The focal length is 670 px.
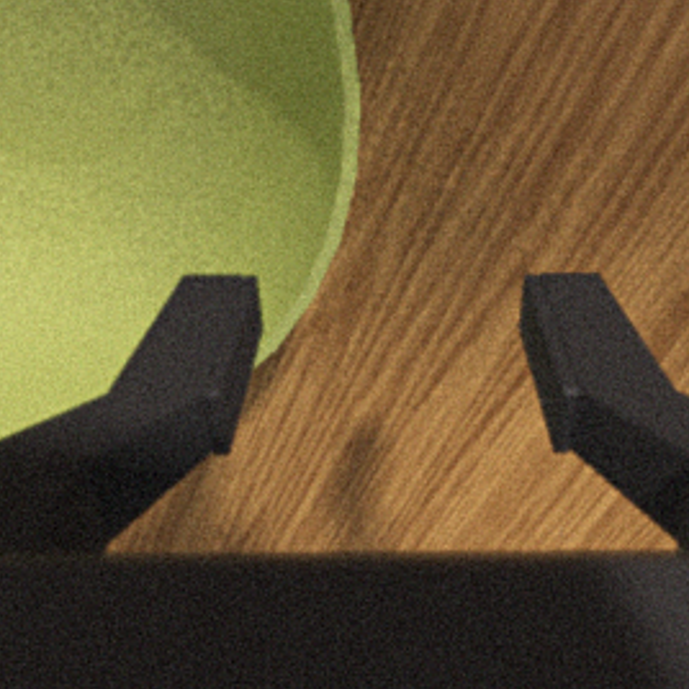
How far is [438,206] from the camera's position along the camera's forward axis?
0.200 metres

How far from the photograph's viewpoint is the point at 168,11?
0.549 ft

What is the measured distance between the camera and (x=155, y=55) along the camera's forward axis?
17.5 centimetres

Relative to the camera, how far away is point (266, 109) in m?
0.167

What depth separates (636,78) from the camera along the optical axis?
0.556 ft

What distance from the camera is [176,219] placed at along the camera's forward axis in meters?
0.196

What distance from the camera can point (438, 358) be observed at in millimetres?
237
